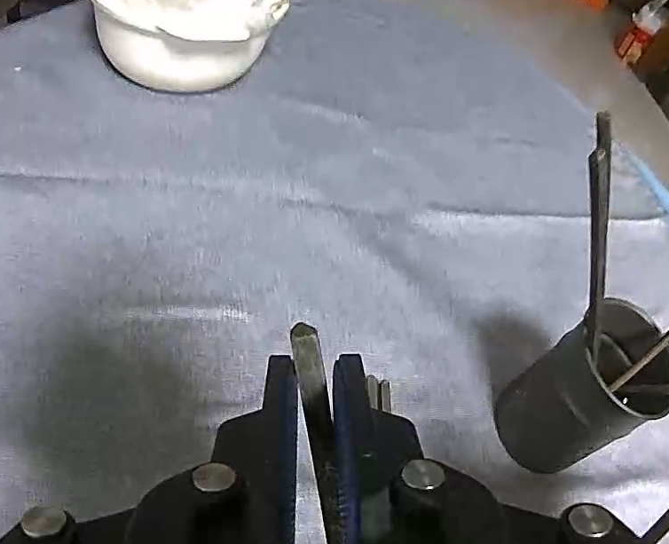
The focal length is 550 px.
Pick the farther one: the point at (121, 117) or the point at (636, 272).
point at (636, 272)
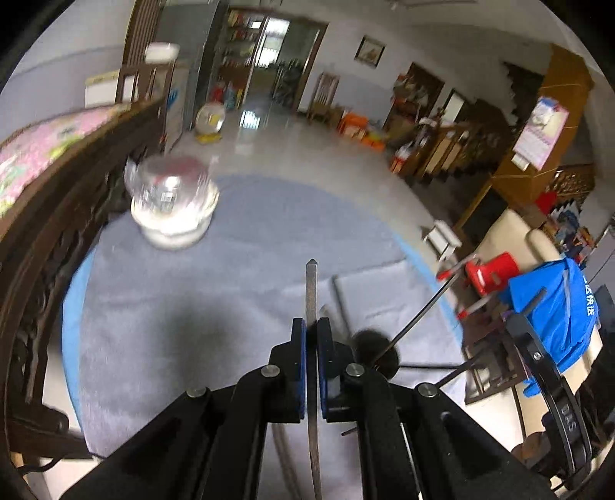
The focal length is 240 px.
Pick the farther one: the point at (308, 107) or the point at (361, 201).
point at (308, 107)
